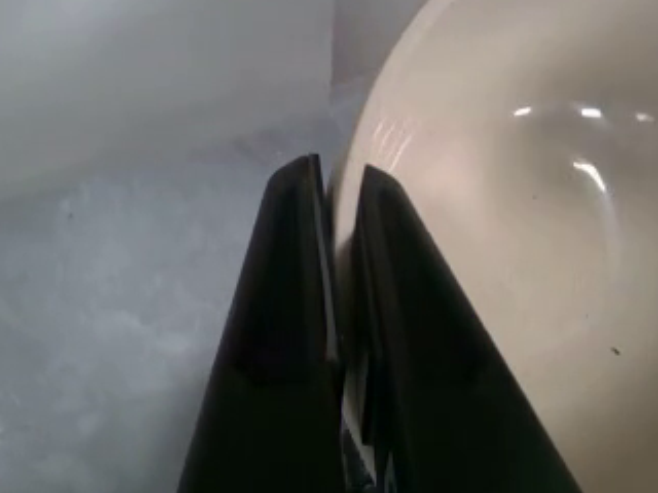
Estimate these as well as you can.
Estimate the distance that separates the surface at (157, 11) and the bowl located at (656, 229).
25.7cm
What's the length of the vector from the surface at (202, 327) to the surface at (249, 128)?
22.0cm
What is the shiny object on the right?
A cream-coloured bowl
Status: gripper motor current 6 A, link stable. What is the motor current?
6 A
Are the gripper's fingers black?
Yes, the gripper's fingers are black.
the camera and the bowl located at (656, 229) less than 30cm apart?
yes
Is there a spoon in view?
No, there is no spoon in view.
